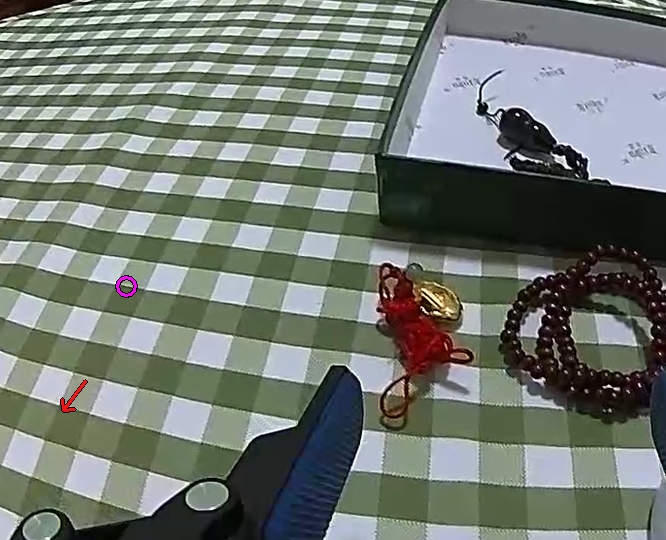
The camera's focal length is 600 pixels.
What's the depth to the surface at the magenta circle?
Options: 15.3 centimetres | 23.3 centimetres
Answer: 23.3 centimetres
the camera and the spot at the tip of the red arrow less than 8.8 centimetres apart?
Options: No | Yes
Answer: No
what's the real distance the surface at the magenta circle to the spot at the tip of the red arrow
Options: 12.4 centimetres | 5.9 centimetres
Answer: 5.9 centimetres
